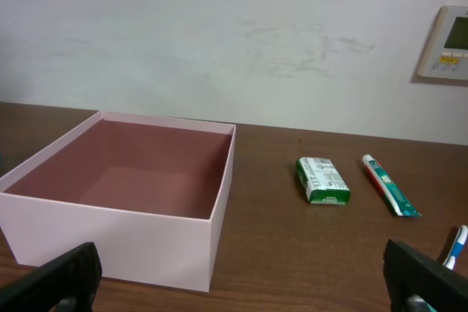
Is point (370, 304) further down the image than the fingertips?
yes
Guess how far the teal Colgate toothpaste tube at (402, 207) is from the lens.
~15.3 in
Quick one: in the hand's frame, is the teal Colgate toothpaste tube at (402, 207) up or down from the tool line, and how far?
6.2 in down
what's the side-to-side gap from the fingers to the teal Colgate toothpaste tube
9.1 in right
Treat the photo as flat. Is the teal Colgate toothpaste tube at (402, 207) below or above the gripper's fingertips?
above
